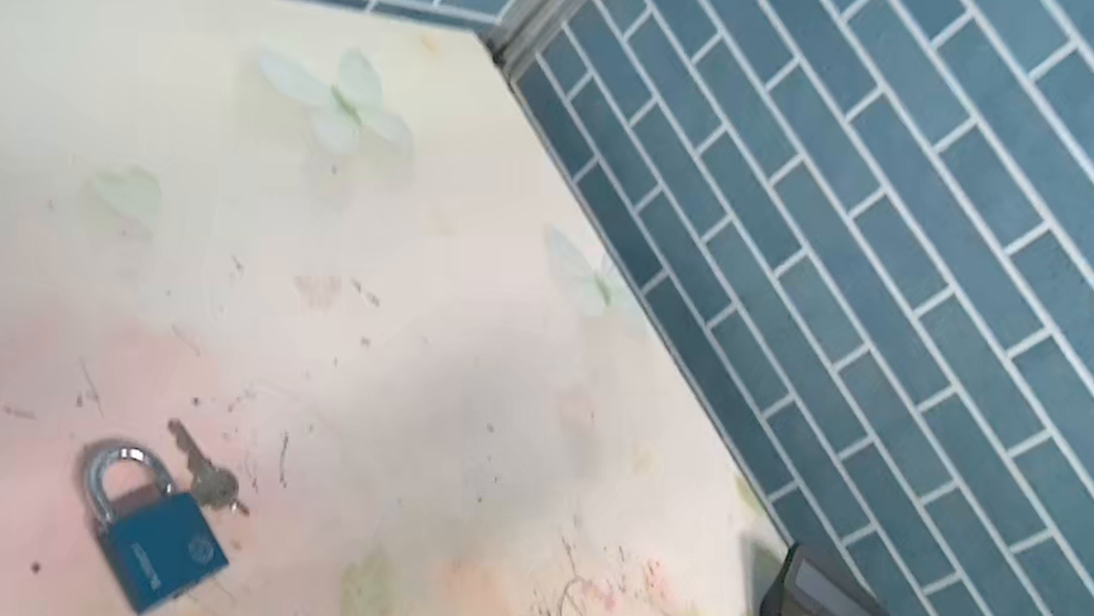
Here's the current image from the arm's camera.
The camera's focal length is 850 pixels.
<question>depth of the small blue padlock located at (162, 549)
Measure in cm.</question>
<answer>33.4 cm</answer>
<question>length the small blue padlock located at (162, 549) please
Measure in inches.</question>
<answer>2.7 in</answer>
